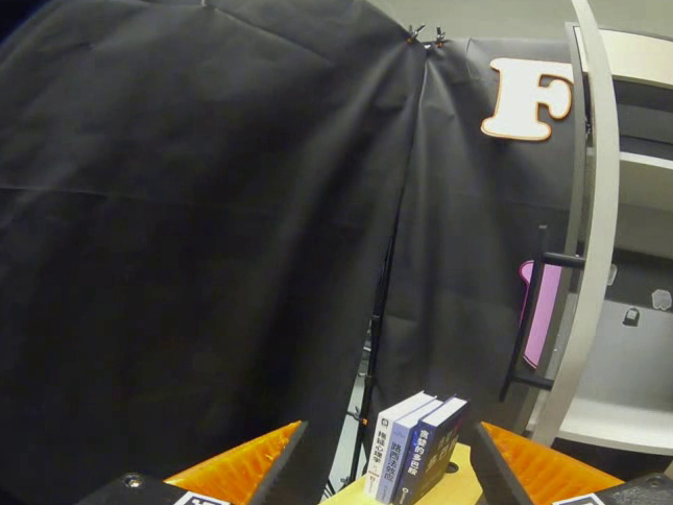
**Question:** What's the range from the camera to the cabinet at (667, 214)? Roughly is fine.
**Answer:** 40cm

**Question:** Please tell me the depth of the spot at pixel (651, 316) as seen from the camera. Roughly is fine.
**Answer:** 41cm

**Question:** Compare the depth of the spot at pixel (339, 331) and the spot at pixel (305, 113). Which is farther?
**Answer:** the spot at pixel (339, 331)

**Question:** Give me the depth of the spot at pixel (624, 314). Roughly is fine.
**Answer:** 45cm

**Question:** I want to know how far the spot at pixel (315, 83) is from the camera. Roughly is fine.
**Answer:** 54cm

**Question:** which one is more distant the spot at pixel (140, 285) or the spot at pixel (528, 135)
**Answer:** the spot at pixel (528, 135)

